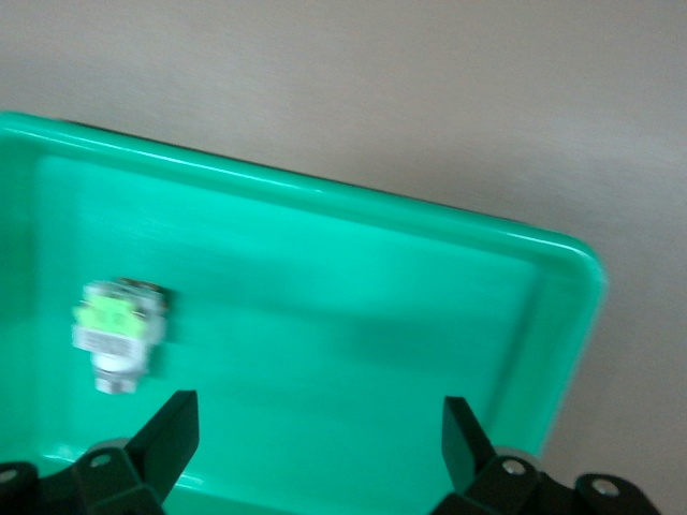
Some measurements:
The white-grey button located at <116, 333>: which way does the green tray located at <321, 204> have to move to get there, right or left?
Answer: left
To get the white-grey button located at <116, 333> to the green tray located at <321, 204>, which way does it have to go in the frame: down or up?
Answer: up
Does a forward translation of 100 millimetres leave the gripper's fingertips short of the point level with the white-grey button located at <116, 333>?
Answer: no
